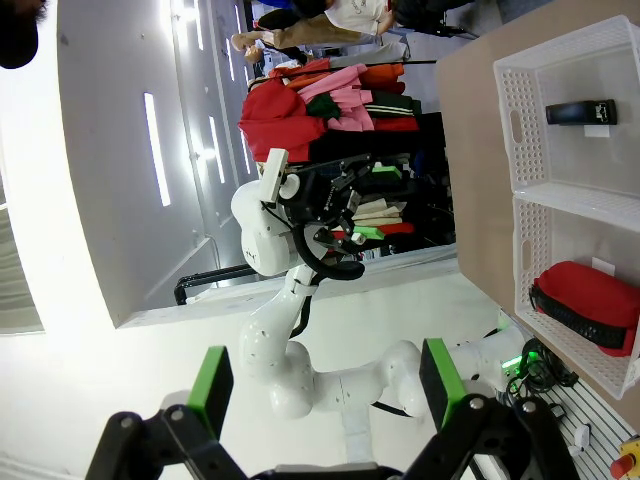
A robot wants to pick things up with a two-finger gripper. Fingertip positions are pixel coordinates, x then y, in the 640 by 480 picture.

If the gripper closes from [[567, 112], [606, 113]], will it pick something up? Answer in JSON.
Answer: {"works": false, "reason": "too_narrow"}

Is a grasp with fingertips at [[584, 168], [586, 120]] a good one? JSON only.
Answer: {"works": false, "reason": "finger_hits_object"}

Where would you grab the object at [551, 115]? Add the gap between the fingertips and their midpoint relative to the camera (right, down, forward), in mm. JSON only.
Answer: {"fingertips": [[582, 94], [586, 132]], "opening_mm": 52, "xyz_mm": [354, -178, 370]}

